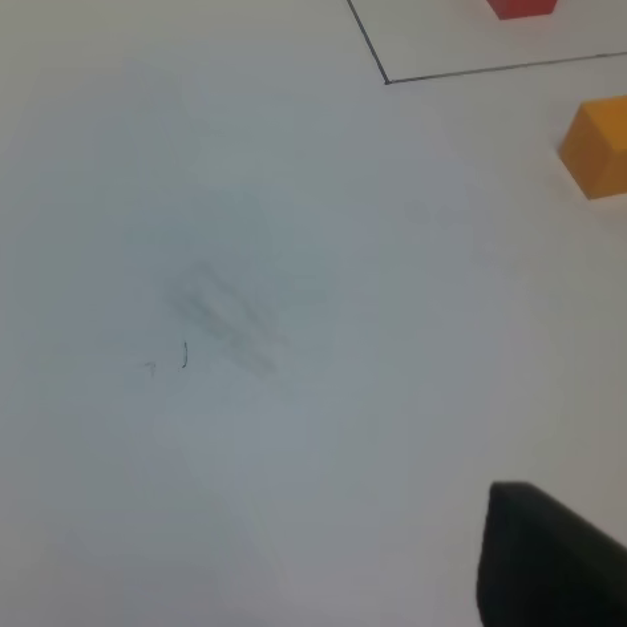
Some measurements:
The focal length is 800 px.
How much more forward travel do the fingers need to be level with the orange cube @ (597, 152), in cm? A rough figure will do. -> 34
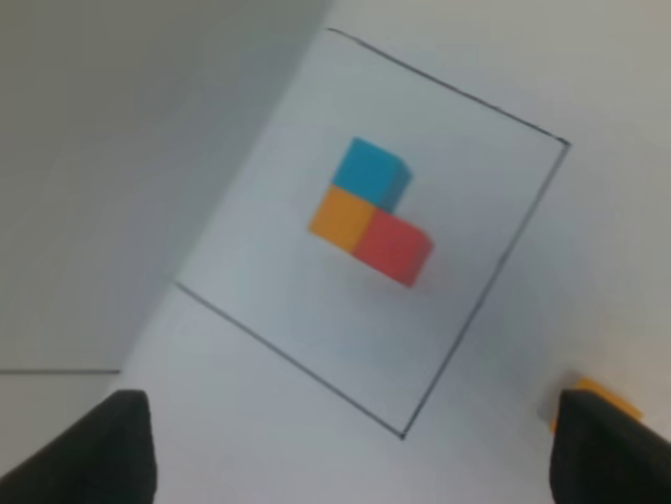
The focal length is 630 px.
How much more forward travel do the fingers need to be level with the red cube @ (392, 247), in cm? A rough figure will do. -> 31
